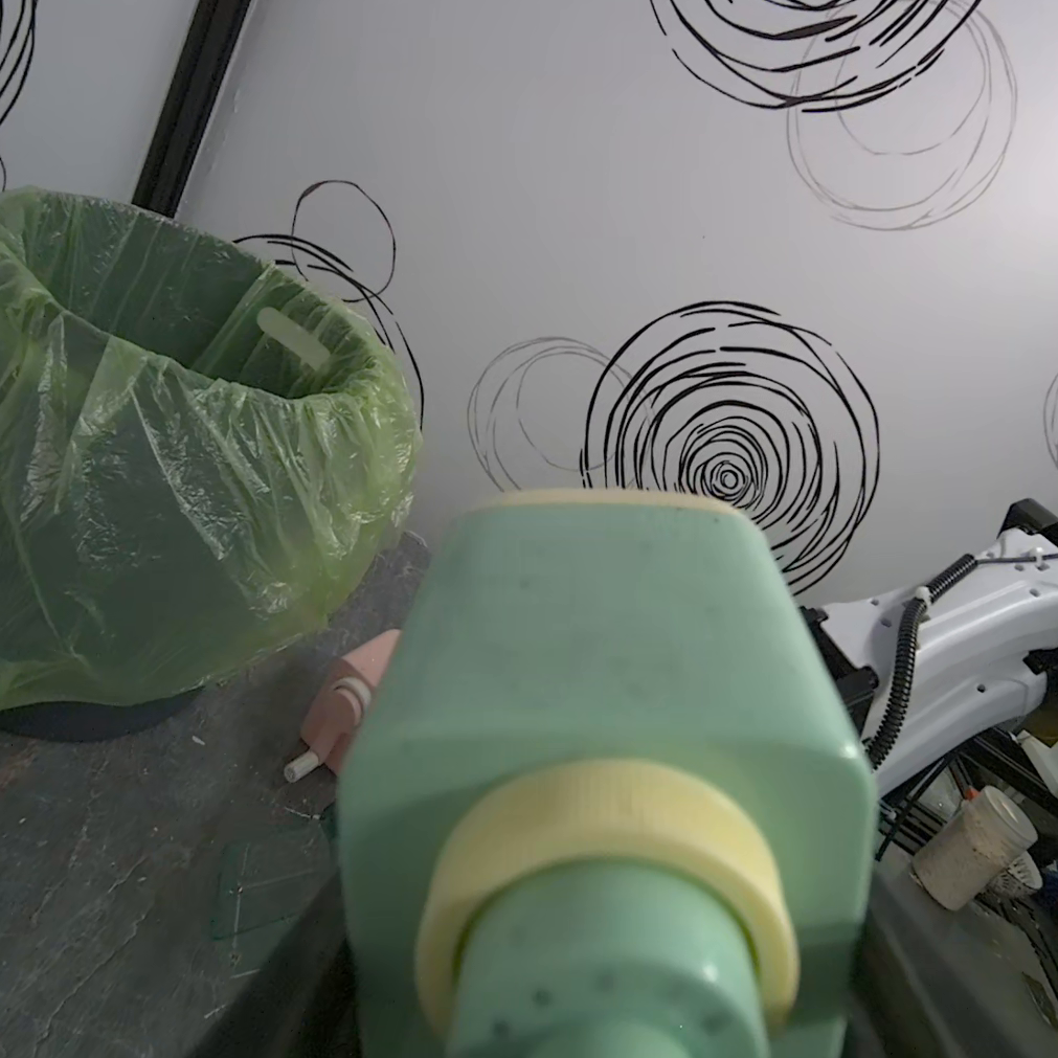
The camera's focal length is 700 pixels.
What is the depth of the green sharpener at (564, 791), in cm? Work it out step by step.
Real size: about 5.4 cm
Opposite edges: (338, 791), (876, 791)
Apparent size = 876 - 338 = 538 px
Distance from the camera = focal length * real size / apparent size = 700 * 5.4 / 538 = 7.0 cm
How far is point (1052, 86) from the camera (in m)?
0.63
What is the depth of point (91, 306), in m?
0.42
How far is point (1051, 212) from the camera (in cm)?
65.9
